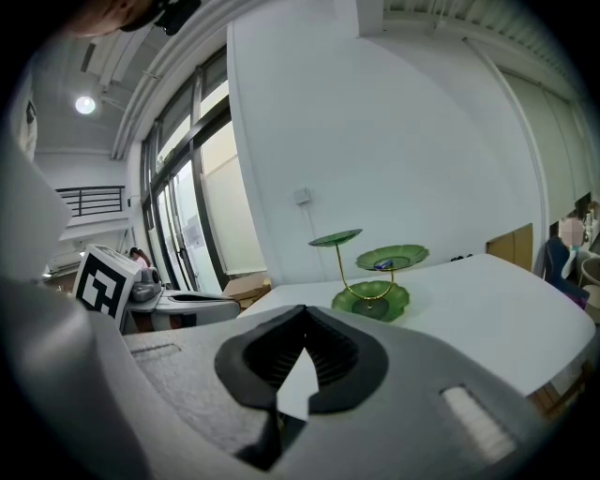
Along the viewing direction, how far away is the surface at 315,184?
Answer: about 0.763 m
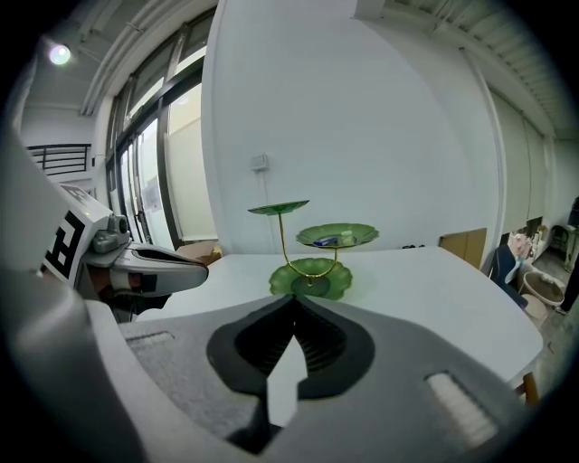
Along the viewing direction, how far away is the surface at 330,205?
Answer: about 0.683 m
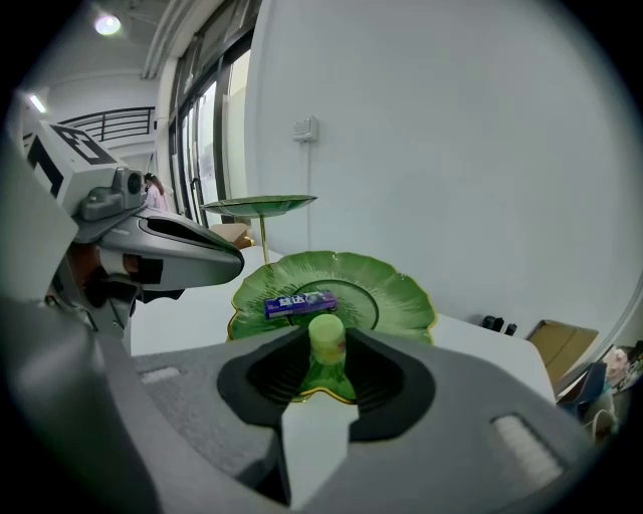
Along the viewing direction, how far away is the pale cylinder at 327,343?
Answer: about 0.097 m
